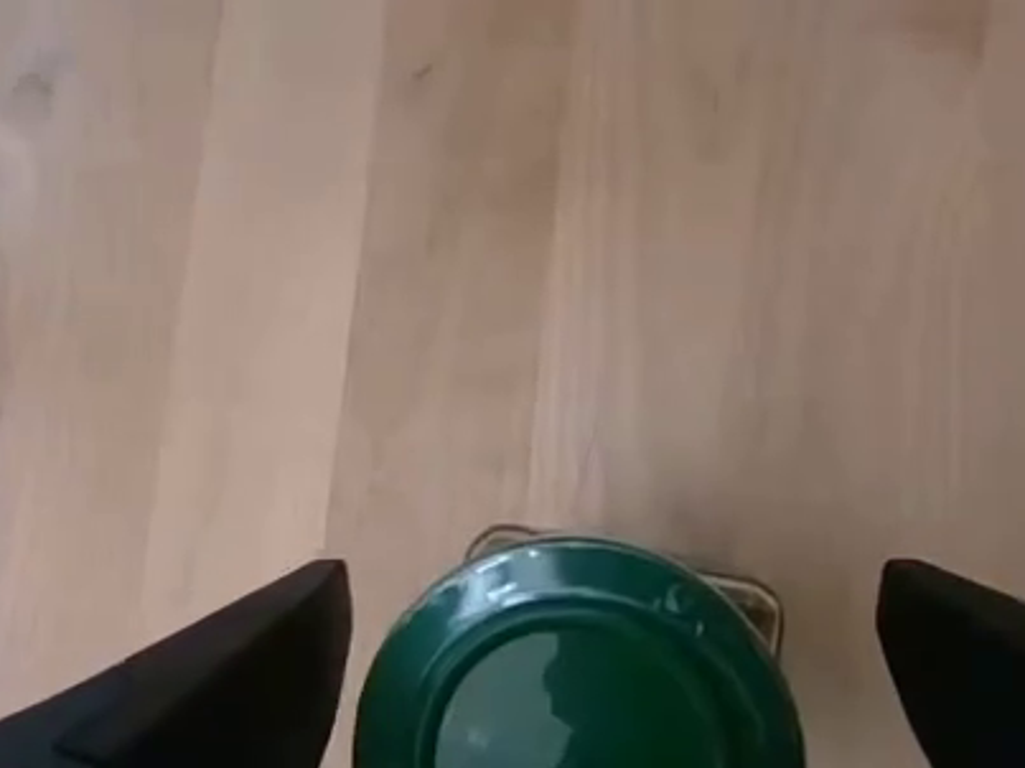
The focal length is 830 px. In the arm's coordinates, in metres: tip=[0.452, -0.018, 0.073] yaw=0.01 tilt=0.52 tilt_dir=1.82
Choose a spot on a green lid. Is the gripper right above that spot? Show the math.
Green lid: at (583, 766)
Going straight down, the gripper lands at: (611, 610)
Error right in the picture ≈ -0.001 m
Error up in the picture ≈ -0.014 m
Picture right, in the arm's axes = (cos(yaw), sin(yaw)) = (cos(0.01), sin(0.01)) = (1.000, 0.010)
Picture up, in the arm's axes = (-sin(yaw), cos(yaw)) = (-0.010, 1.000)
Move = error right · picture right + error up · picture up = -0.001 · (1.000, 0.010) + (-0.014) · (-0.010, 1.000) = (-0.001, -0.014) m
New position = tip + move = (0.452, -0.018) + (-0.001, -0.014) = (0.451, -0.032) m
Length of the move = √((-0.001)² + (-0.014)²) = 0.014 m
Lined up (within 0.02 m)? 0.014 < 0.02, so yes
